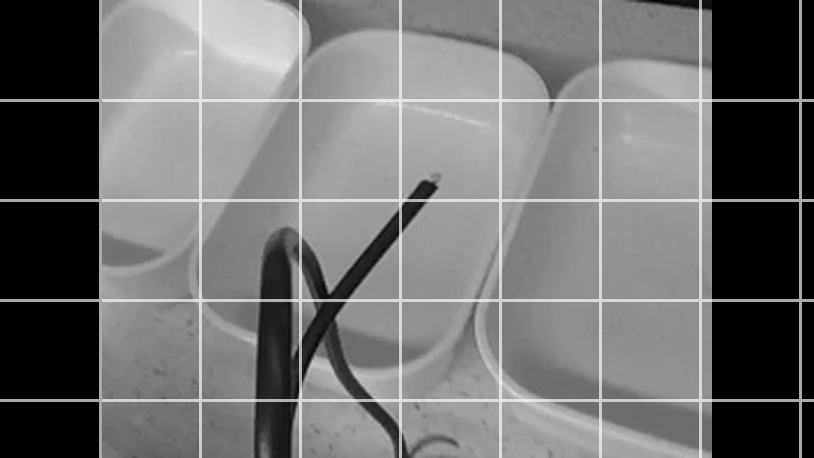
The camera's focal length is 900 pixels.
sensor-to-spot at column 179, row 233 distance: 60.3 cm
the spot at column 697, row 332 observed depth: 54.2 cm
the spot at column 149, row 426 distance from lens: 52.7 cm
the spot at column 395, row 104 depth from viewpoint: 64.8 cm
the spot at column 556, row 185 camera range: 58.1 cm
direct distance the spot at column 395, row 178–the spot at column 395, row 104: 6.2 cm
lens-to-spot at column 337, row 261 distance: 58.4 cm
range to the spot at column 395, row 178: 61.9 cm
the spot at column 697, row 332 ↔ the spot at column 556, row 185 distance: 11.8 cm
